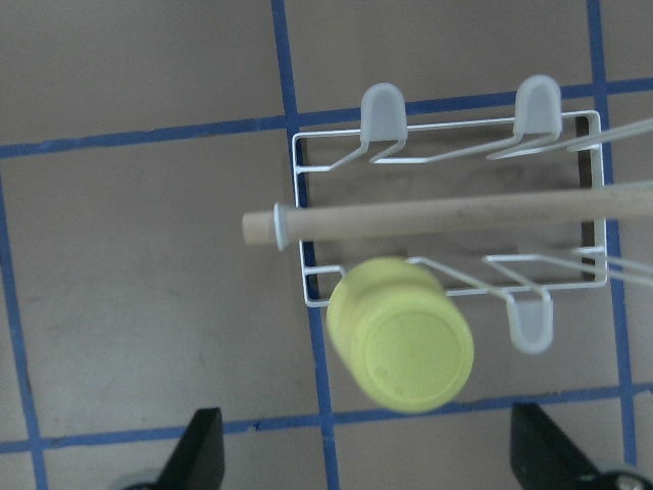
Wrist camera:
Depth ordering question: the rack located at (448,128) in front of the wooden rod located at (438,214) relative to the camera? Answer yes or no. no
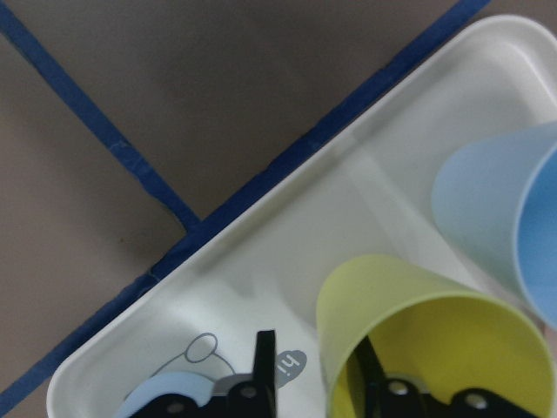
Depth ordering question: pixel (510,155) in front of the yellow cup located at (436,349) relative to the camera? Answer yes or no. yes
